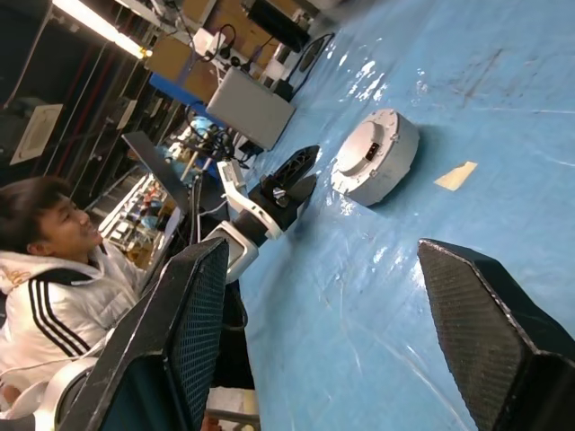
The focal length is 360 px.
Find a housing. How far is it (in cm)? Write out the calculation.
Pixel: (376, 158)
Opposite edges: (345, 195), (406, 118)
Size in pixels = √((406 - 345)² + (195 - 118)²) = 98 px
Actual size ≈ 8.0 cm
Distance from the camera = focal length × actual size / size in pixels = 360 × 8.0 / 98 = 29.4 cm
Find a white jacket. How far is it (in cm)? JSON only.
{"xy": [64, 278], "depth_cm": 95.9}
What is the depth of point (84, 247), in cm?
99.5
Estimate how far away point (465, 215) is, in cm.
22.6
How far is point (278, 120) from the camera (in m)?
0.803
